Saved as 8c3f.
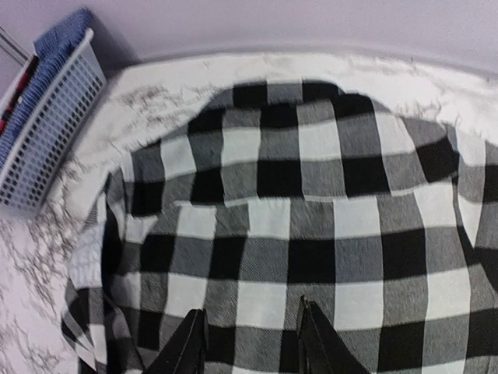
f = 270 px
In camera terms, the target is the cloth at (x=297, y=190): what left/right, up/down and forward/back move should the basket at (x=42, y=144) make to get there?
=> 13.6 inches to the right, 2.5 inches down, 3.4 inches back
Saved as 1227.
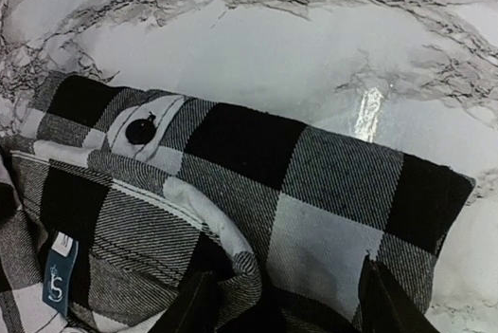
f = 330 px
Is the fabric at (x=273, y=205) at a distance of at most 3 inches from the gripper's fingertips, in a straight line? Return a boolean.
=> true
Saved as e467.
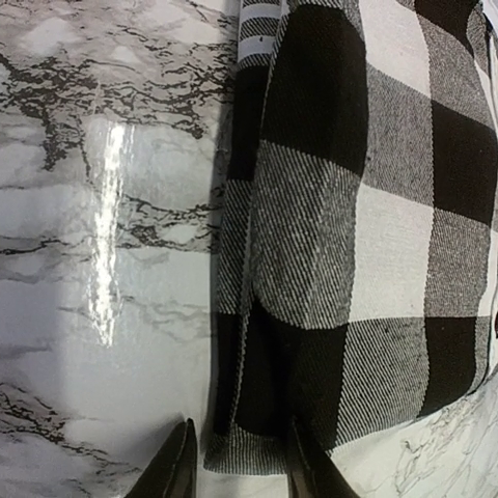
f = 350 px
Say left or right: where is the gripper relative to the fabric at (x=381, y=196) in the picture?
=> left
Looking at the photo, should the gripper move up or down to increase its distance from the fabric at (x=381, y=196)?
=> down
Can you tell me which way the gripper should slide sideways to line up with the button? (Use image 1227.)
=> left
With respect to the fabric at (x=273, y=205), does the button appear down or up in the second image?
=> up
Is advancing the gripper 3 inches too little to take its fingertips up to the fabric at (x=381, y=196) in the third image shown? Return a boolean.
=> false
